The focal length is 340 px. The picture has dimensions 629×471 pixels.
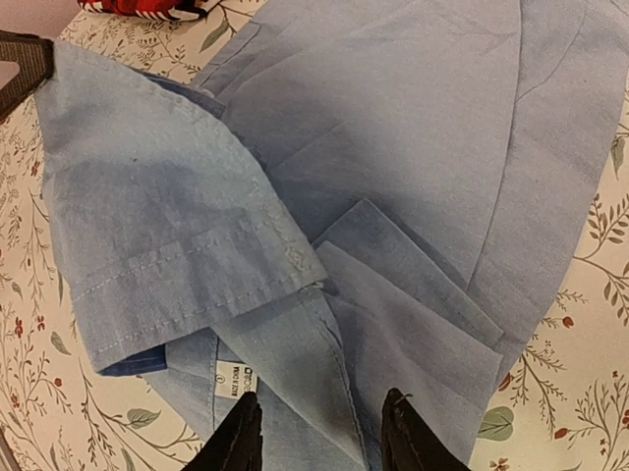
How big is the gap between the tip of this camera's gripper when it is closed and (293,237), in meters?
0.056

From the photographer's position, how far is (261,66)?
202 mm

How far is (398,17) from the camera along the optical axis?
0.595 ft

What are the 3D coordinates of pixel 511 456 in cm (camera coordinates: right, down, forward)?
(10.1, 11.6, 12.6)

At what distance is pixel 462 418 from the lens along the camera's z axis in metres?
0.124

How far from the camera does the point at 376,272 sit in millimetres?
147

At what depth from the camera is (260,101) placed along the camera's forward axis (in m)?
0.191

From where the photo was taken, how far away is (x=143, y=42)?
0.862 ft

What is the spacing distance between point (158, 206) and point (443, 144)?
0.132 m

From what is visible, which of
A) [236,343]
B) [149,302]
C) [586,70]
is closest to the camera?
[149,302]

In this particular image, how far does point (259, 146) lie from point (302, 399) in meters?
0.133

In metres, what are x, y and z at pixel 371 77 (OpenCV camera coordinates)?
(0.032, -0.090, 0.177)

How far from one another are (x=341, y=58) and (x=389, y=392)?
0.181 m

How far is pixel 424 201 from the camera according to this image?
151 mm

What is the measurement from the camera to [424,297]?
14.2cm

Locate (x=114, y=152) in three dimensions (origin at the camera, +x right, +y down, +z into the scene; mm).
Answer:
(-82, -33, 116)

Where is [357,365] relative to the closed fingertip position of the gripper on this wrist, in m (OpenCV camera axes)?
(0.016, 0.003, 0.039)

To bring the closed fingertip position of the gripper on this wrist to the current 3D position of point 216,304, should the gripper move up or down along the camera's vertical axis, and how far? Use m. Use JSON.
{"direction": "up", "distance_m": 0.030}

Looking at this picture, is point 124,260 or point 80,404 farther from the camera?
point 80,404

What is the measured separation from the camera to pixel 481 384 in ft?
0.418

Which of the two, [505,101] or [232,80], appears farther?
[232,80]

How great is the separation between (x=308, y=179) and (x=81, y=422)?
246mm

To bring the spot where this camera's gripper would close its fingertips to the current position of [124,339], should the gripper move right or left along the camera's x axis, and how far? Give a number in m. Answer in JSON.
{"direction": "left", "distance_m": 0.061}

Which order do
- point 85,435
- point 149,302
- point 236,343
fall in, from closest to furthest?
1. point 149,302
2. point 236,343
3. point 85,435

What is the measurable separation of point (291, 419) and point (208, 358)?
4.3cm

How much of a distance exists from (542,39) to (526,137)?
0.079 meters
